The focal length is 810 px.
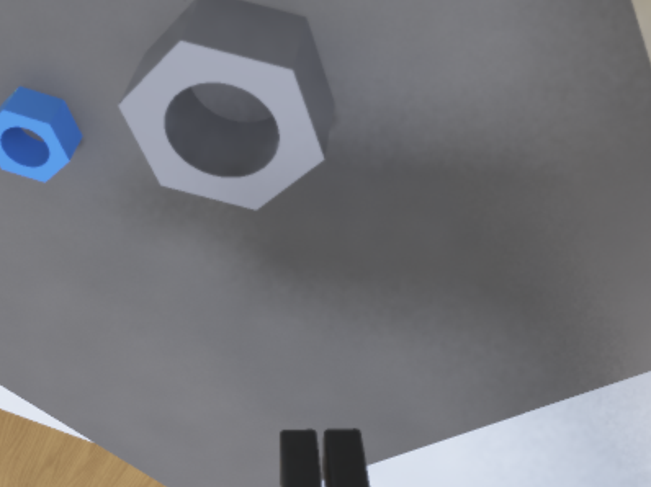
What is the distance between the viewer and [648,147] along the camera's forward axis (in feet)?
0.602

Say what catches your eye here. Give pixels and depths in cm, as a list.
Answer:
- nut (211,139): 18.3 cm

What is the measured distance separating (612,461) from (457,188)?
0.416ft

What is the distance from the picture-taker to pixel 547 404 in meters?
0.253

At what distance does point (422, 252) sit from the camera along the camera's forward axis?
8.42 inches

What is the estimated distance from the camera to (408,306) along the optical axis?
229 mm

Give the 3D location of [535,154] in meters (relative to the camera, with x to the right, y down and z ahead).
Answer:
(0.047, -0.020, 0.188)

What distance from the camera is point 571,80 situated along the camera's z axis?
17.4cm

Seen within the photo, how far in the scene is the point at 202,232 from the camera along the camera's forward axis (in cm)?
21.8

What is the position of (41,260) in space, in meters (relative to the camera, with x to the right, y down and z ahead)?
(-0.084, 0.005, 0.234)

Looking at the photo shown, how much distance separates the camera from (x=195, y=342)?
25.3 centimetres

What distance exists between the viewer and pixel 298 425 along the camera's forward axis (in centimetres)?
27.9
